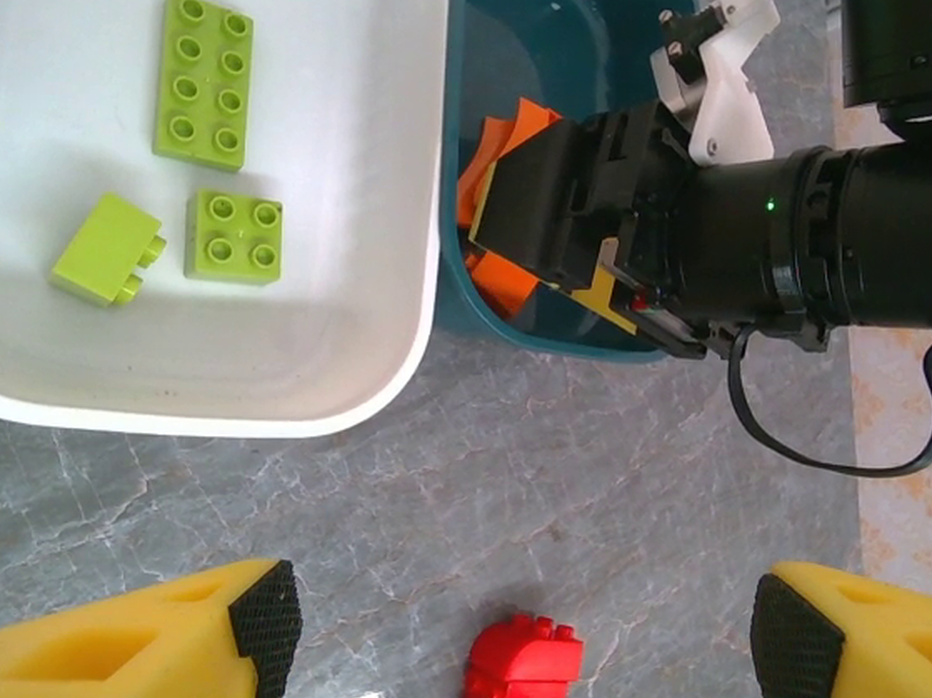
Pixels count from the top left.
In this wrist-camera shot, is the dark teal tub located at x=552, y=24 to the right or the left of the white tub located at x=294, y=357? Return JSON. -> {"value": "right"}
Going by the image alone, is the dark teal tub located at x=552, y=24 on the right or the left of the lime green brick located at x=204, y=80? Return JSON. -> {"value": "right"}
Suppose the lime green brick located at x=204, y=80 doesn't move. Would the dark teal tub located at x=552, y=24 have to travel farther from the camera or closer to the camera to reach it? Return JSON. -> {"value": "closer"}
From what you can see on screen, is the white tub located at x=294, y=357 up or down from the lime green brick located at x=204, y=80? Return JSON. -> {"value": "down"}
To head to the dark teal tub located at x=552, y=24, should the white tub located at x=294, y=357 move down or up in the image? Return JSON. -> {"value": "up"}
